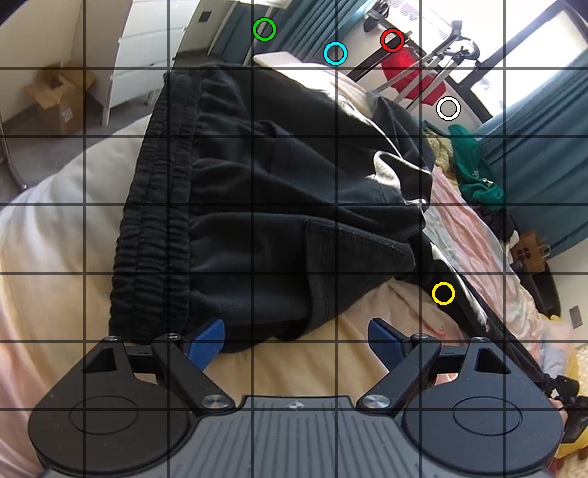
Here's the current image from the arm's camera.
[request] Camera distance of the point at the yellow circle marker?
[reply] 0.39 metres
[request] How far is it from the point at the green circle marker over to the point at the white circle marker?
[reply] 1.34 metres
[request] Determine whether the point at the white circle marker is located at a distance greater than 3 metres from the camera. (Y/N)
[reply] N
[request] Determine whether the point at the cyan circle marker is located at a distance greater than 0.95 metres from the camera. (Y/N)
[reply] Y
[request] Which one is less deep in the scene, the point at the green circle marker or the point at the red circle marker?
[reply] the point at the red circle marker
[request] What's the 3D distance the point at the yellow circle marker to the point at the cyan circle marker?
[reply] 1.78 metres
